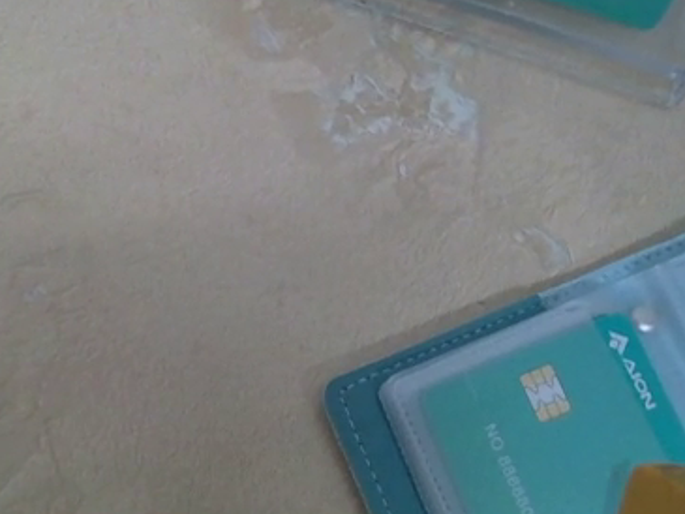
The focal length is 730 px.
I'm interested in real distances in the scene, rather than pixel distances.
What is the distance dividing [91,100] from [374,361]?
97 mm

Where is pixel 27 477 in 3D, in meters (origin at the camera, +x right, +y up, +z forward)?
(-0.070, -0.049, 0.156)

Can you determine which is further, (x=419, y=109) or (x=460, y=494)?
(x=419, y=109)

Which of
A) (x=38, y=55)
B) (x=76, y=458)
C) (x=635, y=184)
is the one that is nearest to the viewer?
(x=76, y=458)

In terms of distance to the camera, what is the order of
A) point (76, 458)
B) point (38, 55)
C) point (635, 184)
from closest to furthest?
1. point (76, 458)
2. point (38, 55)
3. point (635, 184)

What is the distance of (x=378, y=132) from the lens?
0.192 m

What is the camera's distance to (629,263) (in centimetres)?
19.2

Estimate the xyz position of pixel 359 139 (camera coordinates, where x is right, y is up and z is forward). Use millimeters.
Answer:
(4, 30, 191)

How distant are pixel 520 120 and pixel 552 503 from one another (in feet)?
0.315

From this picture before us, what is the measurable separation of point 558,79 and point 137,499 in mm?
153

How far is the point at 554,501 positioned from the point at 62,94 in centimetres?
15.1

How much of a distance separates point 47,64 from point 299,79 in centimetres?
6.6

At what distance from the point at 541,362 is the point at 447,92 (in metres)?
0.074

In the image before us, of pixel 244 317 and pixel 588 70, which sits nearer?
pixel 244 317

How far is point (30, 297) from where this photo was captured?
0.166 m

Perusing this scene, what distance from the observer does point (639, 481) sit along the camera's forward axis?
0.311 ft

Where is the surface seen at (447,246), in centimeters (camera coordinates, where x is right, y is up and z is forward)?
(2.6, 0.3, 18.8)

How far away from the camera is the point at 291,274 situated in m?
0.179

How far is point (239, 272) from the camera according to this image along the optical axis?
0.177m

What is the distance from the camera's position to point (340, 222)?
0.606ft

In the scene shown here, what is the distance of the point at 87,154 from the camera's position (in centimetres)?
17.7

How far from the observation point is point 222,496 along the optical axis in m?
0.164
